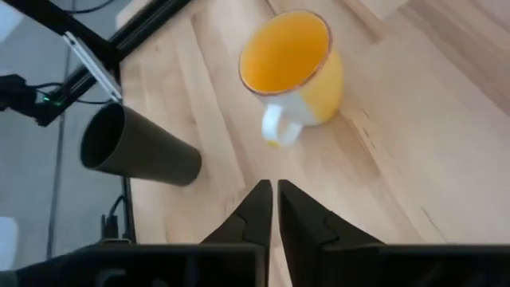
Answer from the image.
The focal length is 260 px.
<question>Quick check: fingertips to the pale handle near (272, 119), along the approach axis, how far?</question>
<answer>13.0 cm</answer>
